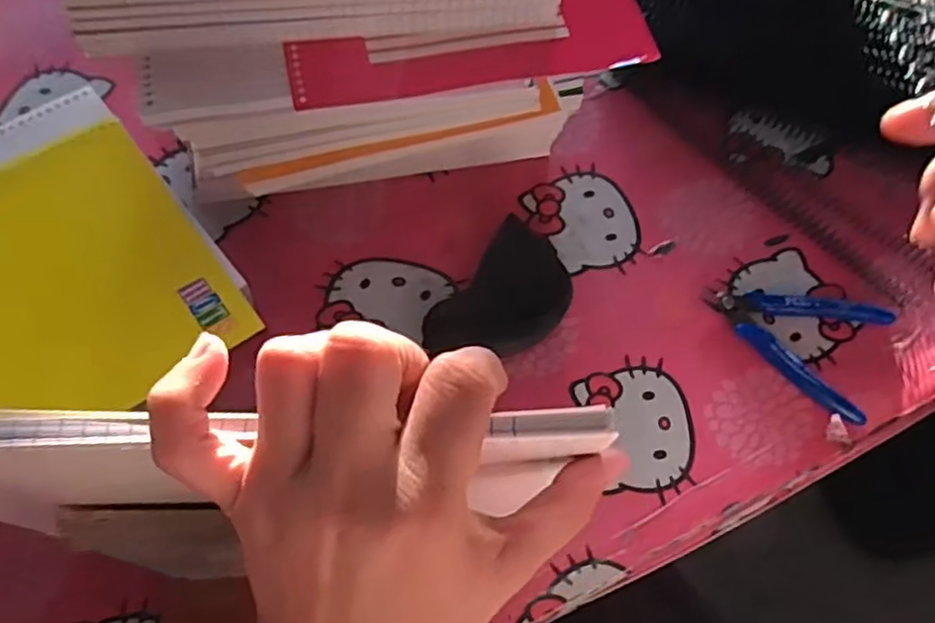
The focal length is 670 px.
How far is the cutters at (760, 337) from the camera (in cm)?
43.2
